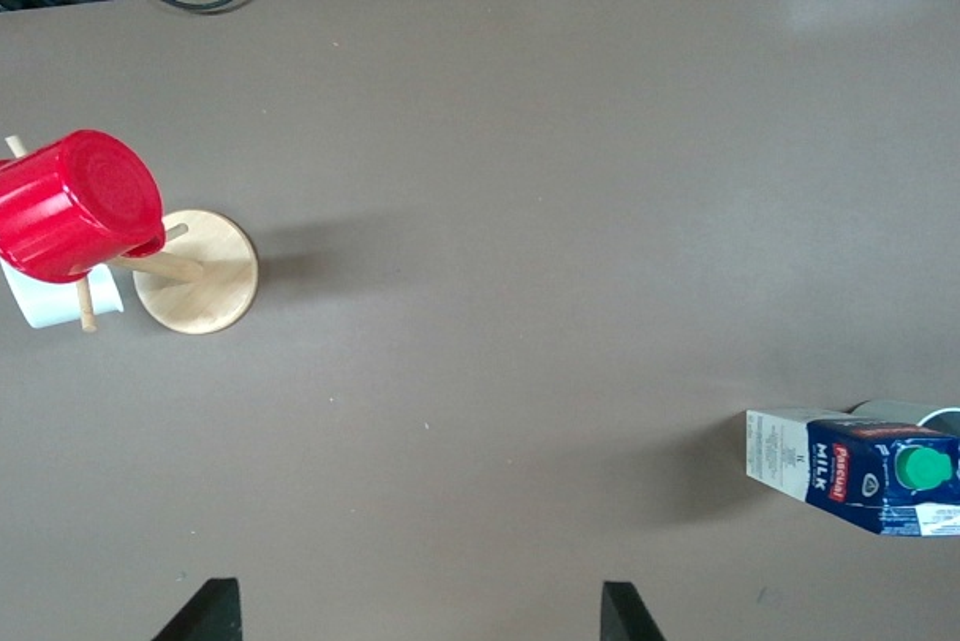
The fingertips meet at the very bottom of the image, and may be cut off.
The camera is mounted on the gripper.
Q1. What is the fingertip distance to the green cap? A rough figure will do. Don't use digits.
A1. four hundred forty-six millimetres

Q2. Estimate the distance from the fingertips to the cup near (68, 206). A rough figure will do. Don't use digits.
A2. two hundred ninety-eight millimetres

